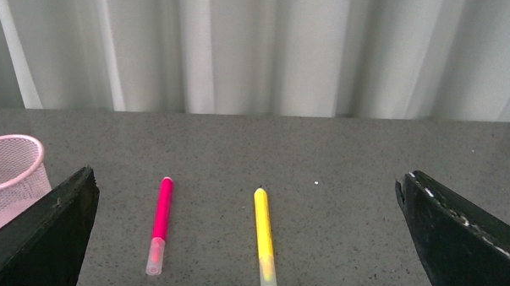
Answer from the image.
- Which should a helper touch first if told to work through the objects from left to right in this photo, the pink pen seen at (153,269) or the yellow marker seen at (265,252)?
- the pink pen
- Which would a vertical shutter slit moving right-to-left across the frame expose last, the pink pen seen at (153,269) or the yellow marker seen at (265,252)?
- the pink pen
